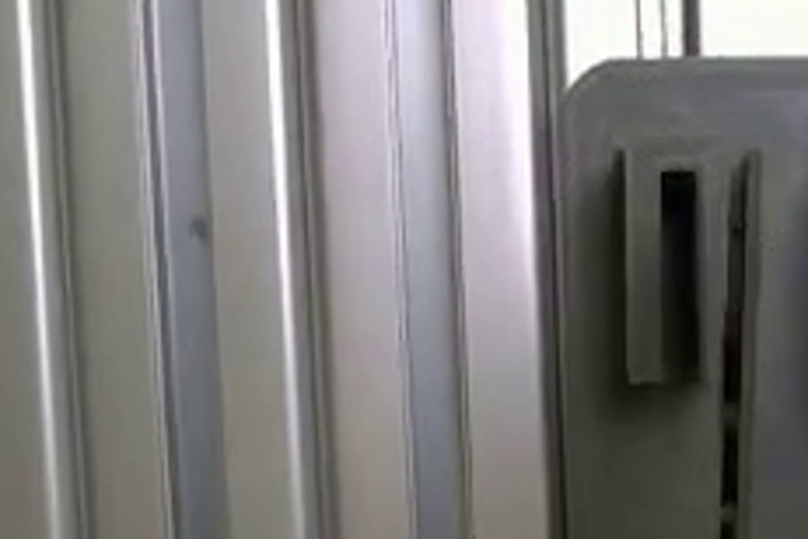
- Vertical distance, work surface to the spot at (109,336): 0.0 centimetres.
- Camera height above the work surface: 22.3 centimetres.
